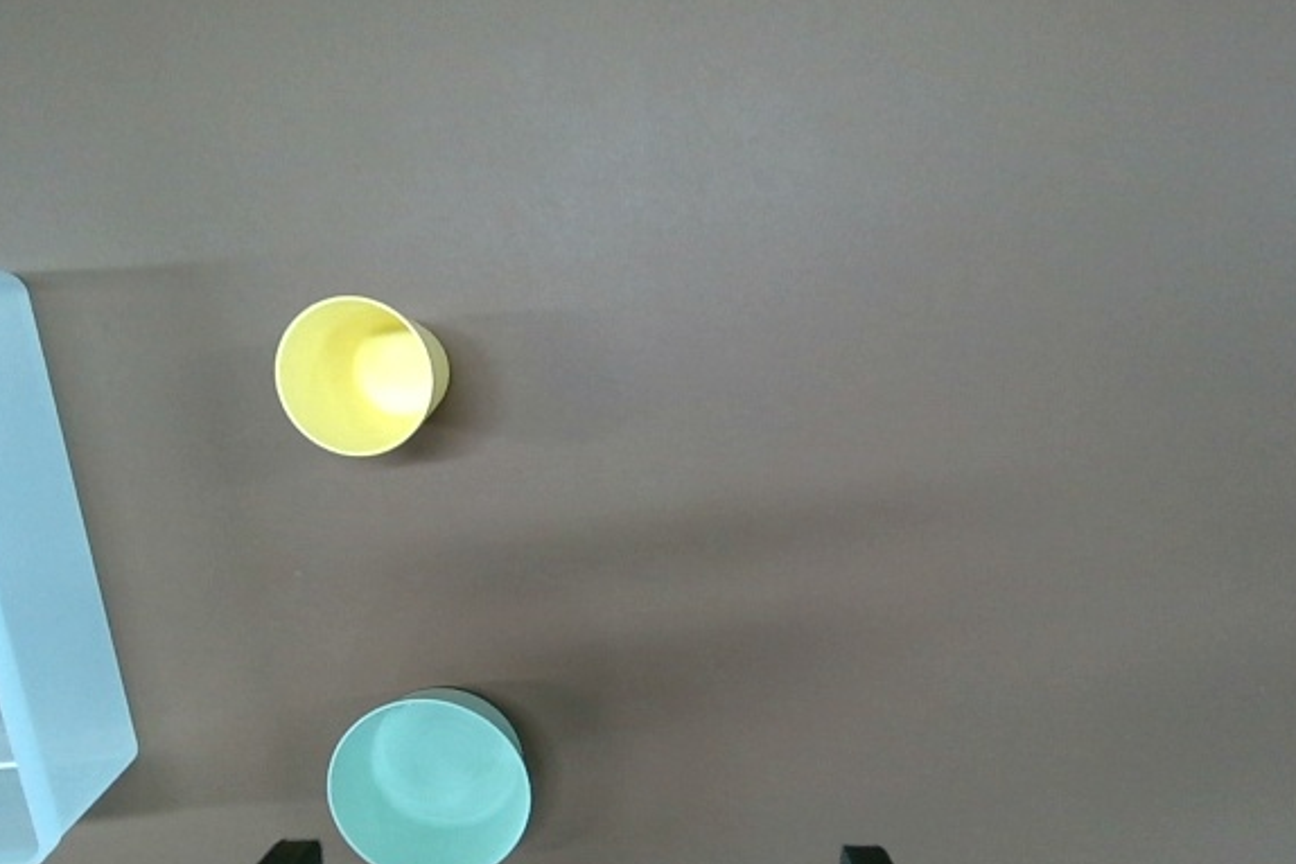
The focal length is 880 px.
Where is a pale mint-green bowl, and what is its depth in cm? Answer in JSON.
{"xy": [432, 795], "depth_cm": 56.2}
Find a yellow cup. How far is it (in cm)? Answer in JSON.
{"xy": [360, 373], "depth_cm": 48.1}
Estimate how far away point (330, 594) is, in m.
0.54
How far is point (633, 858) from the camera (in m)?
0.58
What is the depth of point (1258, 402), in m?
0.49
